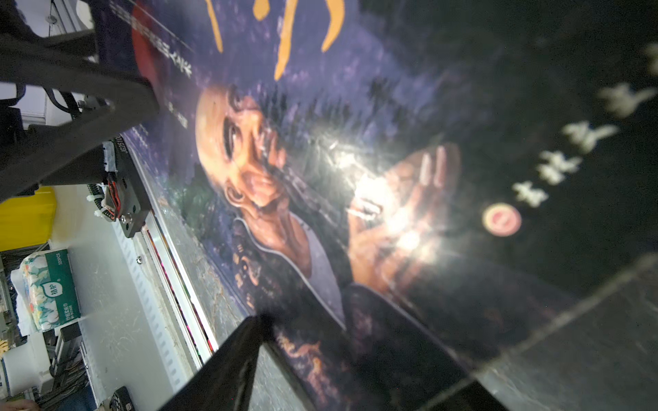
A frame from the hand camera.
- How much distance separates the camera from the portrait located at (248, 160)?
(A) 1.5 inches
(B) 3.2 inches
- (B) 3.2 inches
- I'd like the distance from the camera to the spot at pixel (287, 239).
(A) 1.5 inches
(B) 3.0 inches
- (B) 3.0 inches
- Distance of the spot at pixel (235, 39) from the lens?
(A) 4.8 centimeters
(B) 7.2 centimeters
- (B) 7.2 centimeters
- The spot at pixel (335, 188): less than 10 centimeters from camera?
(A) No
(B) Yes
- (B) Yes
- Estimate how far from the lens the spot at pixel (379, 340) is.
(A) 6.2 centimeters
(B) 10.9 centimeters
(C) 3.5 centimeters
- (A) 6.2 centimeters
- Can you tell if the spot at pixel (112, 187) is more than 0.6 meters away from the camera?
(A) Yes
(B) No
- (B) No
